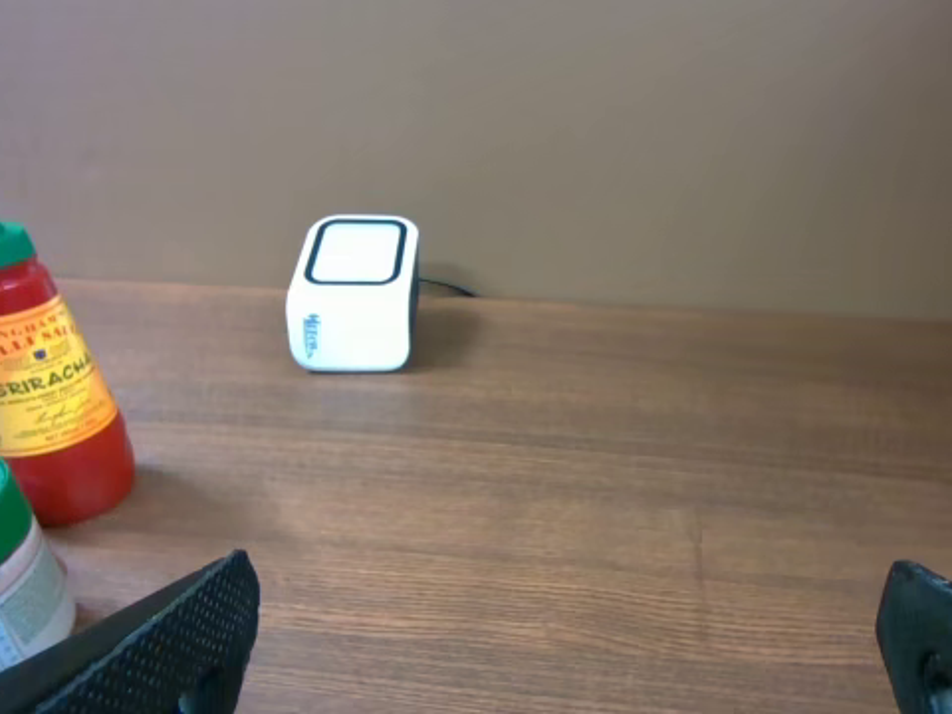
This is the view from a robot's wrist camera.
Query: distance from camera to the white scanner?
[A] 9.8 inches
[B] 2.6 inches
[C] 5.1 inches
[D] 18.9 inches
Result: [D] 18.9 inches
Query: Along the direction of approach, how far does the bottle seen at (44, 415) lie ahead of the tips?
[A] 11.2 inches
[B] 7.7 inches
[C] 5.4 inches
Result: [B] 7.7 inches
Query: How far to the left or right of where the gripper is pointing is the white scanner?
[A] left by 6.5 inches
[B] right by 6.5 inches
Result: [A] left by 6.5 inches
